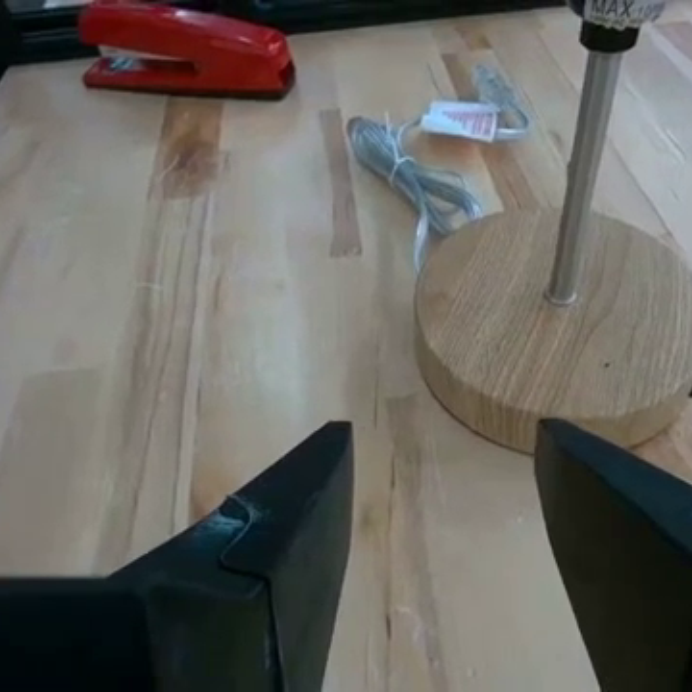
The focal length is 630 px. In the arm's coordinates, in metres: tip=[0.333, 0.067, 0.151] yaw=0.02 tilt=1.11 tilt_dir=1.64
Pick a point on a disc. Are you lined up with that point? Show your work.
Disc: at (594, 362)
Going straight down, the gripper lands at: (480, 688)
Offset right in the image ≈ 0.059 m
Offset up in the image ≈ 0.119 m
Image right, in the arm's axes = (cos(yaw), sin(yaw)) = (cos(0.02), sin(0.02)) = (1.000, 0.020)
Image up, in the arm's axes = (-sin(yaw), cos(yaw)) = (-0.020, 1.000)
Move = offset right · image right + offset up · image up = 0.059 · (1.000, 0.020) + 0.119 · (-0.020, 1.000) = (0.057, 0.120) m
Target = tip + move = (0.333, 0.067) + (0.057, 0.120) = (0.390, 0.187) m
Length of the move = √(0.057² + 0.120²) = 0.133 m
Lined up (within 0.02 m)? 0.133 ≥ 0.02, so no
